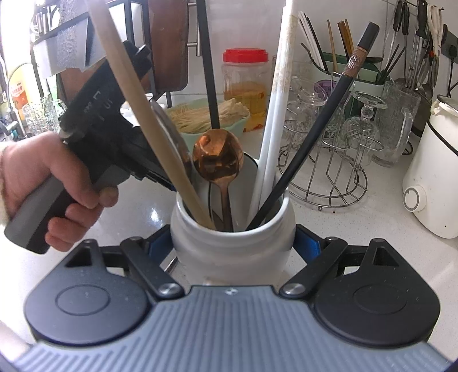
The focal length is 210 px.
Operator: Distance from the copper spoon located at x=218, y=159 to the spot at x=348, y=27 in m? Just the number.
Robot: 0.407
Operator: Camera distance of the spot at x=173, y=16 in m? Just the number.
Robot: 0.344
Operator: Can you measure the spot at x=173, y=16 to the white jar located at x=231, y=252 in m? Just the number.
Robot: 0.470
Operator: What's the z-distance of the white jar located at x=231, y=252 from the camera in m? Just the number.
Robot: 0.089
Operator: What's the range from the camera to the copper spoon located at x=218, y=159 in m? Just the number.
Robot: 0.091
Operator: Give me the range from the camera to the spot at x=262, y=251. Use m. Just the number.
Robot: 0.092
